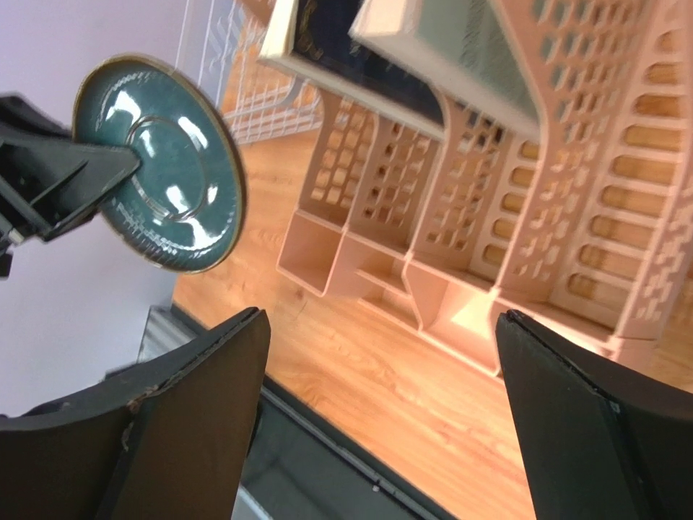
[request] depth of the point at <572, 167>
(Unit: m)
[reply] 0.322 m
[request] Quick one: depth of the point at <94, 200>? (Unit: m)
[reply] 0.330 m
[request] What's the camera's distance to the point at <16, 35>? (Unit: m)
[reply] 0.696 m
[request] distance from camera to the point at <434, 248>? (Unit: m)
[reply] 0.376 m
